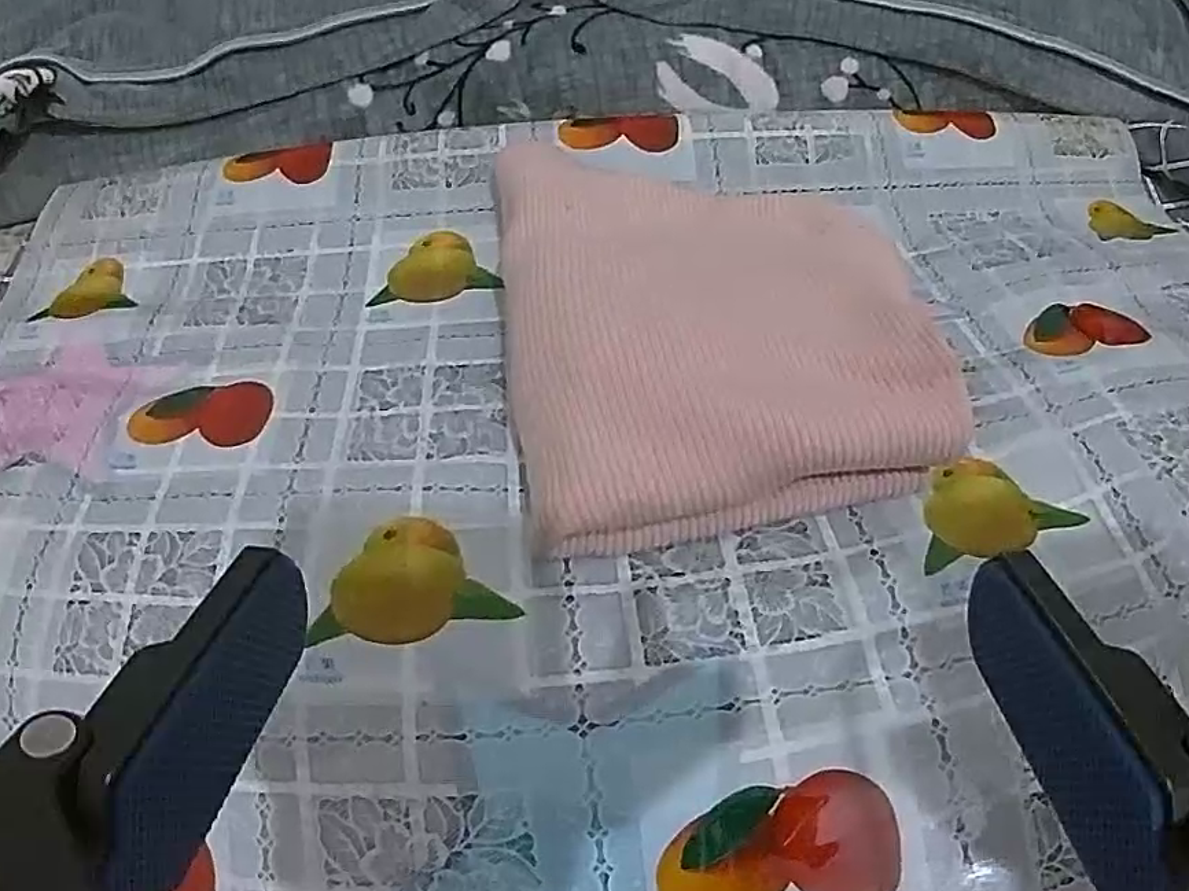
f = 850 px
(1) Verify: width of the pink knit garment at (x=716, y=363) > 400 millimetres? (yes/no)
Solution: No.
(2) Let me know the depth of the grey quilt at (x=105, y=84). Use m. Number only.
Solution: 0.544
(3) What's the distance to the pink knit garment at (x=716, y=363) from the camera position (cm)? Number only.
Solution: 35.6
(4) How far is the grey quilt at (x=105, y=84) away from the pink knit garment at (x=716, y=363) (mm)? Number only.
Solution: 525
